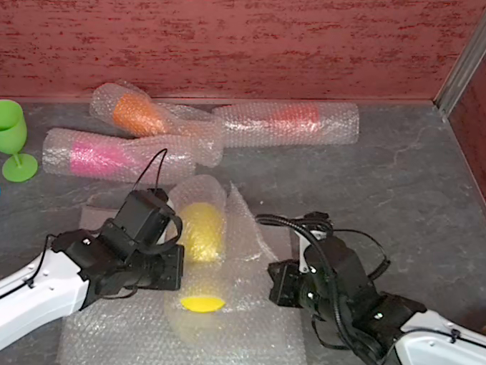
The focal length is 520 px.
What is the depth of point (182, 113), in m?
1.117
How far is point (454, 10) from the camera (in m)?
1.072
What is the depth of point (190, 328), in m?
0.800
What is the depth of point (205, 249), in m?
0.845
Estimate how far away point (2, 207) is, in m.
1.051
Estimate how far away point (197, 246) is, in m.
0.847
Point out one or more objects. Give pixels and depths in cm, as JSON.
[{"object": "dark green glass in wrap", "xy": [3, 122], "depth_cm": 102.8}, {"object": "red glass in bubble wrap", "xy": [238, 123], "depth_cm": 108.9}, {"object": "orange glass in bubble wrap", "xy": [126, 107], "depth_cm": 111.0}]
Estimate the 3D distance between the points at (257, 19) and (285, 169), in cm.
32.1
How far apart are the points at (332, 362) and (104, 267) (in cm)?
49.3
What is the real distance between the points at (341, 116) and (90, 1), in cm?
57.1
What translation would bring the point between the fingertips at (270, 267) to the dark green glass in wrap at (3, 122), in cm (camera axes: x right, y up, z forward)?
-50.0, 25.1, 15.2
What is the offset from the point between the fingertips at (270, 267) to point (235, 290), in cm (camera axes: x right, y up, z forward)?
-6.2, -3.1, -3.2
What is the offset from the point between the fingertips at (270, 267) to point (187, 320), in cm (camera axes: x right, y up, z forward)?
-14.2, -6.6, -7.1
